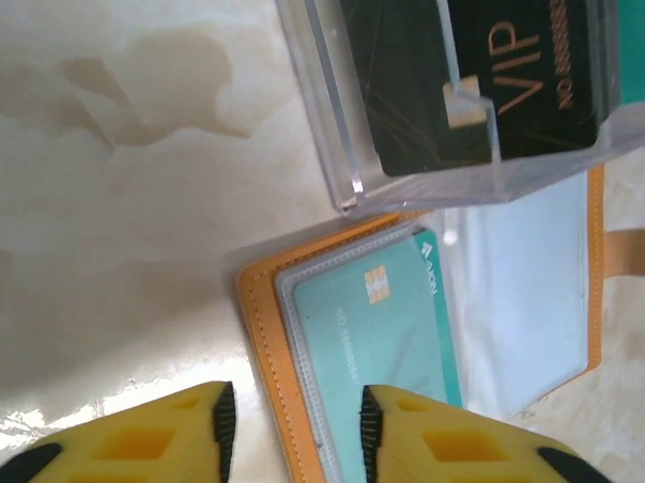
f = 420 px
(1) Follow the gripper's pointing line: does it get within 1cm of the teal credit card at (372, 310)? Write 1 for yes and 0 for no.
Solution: 0
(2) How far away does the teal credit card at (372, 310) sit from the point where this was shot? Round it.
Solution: About 13cm from the camera.
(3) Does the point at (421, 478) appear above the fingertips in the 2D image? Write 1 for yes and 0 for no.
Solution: 0.
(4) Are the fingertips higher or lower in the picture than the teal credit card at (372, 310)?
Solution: In the picture, the fingertips appear lower than the teal credit card at (372, 310).
